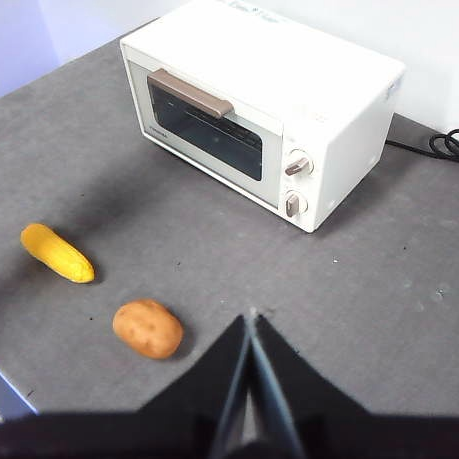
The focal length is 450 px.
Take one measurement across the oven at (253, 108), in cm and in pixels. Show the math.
Real span: about 42.6 cm
Edge pixels: (123, 58), (380, 157)
Span in the image = sqrt((380 - 123)^2 + (157 - 58)^2) = 275 px
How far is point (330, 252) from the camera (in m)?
0.681
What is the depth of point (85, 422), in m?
0.056
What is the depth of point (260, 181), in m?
0.668
